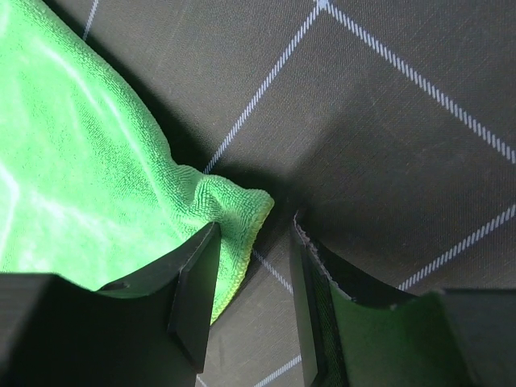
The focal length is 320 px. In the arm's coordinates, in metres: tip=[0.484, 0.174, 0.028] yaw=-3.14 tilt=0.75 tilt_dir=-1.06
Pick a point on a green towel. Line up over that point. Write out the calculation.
Green towel: at (97, 201)
Spot straight below the gripper: (253, 231)
Gap right in the image ≈ -0.102 m
Gap up in the image ≈ 0.003 m
Image right, in the arm's axes = (cos(yaw), sin(yaw)) = (cos(-3.14), sin(-3.14)) = (-1.000, -0.002)
Image up, in the arm's axes = (-sin(yaw), cos(yaw)) = (0.002, -1.000)
Move = gap right × image right + gap up × image up = -0.102 × (-1.000, -0.002) + 0.003 × (0.002, -1.000) = (0.102, -0.003) m
Goal = tip + move = (0.484, 0.174) + (0.102, -0.003) = (0.586, 0.171) m
Distance to move = √(0.102² + (-0.003)²) = 0.102 m
Lined up before moving (within 0.02 m)? 0.102 ≥ 0.02, so no
